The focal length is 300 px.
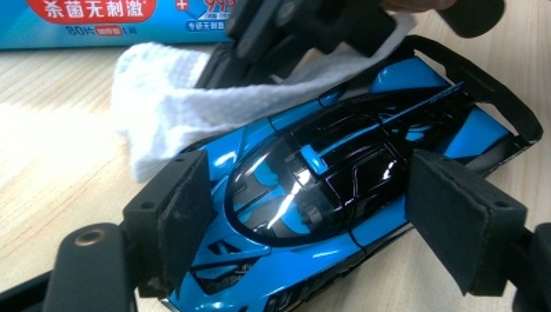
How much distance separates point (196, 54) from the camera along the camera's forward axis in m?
0.15

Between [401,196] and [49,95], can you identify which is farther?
[49,95]

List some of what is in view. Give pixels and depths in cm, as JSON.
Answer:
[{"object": "blue-and-black toy car", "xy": [318, 187], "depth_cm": 10.0}]

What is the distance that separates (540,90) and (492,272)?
161mm

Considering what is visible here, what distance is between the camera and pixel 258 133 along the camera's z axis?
116 mm

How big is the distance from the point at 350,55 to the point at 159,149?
0.09 m

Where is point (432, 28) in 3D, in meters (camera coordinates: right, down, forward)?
(0.105, -0.085, 0.196)

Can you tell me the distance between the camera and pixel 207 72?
4.79 inches

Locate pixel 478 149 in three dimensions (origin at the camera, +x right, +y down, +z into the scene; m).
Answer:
(0.070, -0.002, 0.102)

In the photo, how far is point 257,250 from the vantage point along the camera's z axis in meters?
0.10

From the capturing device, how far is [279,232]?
0.317 ft

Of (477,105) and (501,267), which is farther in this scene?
(477,105)

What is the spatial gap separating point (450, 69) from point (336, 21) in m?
0.07

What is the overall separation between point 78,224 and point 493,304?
16.0 cm

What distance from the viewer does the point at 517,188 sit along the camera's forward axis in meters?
0.13

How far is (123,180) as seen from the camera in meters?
0.13

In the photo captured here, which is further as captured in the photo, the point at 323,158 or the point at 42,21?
the point at 42,21

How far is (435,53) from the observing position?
0.437 ft
